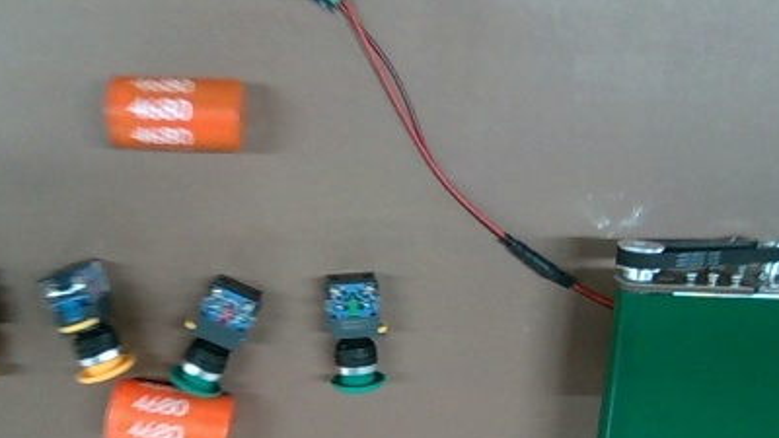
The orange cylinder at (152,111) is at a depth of 45.6cm.
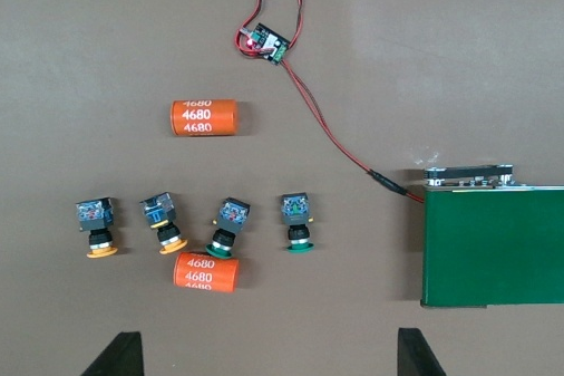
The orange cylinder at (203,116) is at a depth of 54.5cm.
